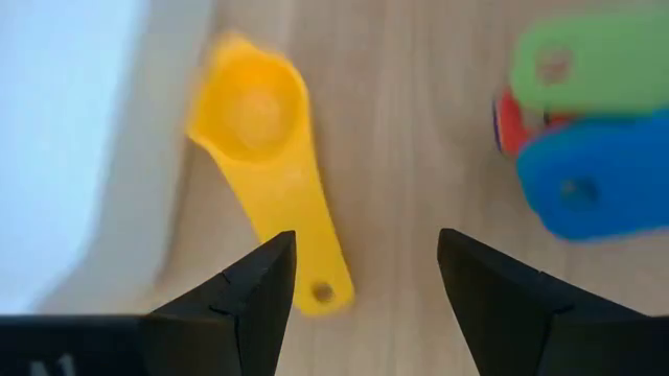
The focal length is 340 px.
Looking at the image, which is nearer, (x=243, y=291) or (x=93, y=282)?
(x=243, y=291)

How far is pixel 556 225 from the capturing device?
110mm

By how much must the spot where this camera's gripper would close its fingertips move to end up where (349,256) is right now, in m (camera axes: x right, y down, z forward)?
(-0.004, 0.012, 0.052)

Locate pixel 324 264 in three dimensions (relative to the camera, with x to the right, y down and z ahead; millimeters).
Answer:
(-6, 35, 159)

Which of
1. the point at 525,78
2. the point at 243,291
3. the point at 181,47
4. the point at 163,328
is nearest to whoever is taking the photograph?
the point at 163,328

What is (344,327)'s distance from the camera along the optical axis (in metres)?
0.159

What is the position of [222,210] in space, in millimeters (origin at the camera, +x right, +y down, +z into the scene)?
(-58, 10, 170)

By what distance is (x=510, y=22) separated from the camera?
0.534 ft

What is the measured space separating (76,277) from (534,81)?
0.549 feet

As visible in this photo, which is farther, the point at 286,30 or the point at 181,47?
the point at 286,30

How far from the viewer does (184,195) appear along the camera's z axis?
0.172 metres

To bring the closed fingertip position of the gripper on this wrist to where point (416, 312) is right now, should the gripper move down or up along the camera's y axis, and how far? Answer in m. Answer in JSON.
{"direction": "down", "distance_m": 0.038}

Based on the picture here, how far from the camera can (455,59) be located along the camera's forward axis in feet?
0.539

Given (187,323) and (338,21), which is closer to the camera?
(187,323)

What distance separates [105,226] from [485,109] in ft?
0.549

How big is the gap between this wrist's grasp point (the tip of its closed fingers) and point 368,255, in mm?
53

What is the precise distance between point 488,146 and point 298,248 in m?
0.102

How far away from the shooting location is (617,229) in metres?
0.102

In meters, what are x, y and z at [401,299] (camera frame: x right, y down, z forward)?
(0.030, 0.051, 0.158)

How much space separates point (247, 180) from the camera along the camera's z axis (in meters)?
0.159

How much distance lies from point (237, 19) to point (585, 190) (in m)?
0.174

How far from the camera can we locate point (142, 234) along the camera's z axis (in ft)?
0.474

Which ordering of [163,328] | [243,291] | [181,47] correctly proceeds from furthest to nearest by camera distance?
[181,47] → [243,291] → [163,328]

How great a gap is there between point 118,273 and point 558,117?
0.569ft

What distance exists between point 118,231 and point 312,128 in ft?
0.308

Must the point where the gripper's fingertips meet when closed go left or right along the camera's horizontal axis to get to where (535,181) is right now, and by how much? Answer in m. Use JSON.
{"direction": "right", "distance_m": 0.055}

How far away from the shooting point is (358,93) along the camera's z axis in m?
0.168
